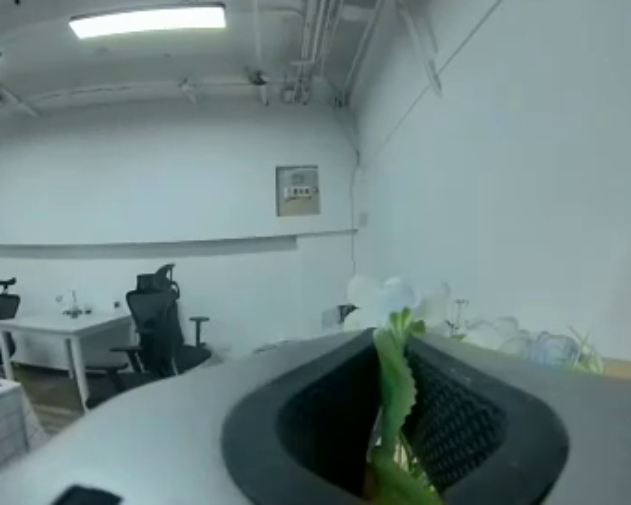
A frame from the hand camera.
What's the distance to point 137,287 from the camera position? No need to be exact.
It's about 2.5m away.
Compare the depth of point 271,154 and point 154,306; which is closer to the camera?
Point 154,306 is the nearer one.
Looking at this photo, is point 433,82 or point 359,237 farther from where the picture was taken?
Point 359,237 is the more distant one.
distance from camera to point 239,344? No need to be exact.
2.9m from the camera.
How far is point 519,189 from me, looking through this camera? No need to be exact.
I'd say 0.8m.
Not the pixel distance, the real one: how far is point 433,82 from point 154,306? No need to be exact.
approx 2.7m
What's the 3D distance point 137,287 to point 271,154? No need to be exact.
It's about 1.8m.
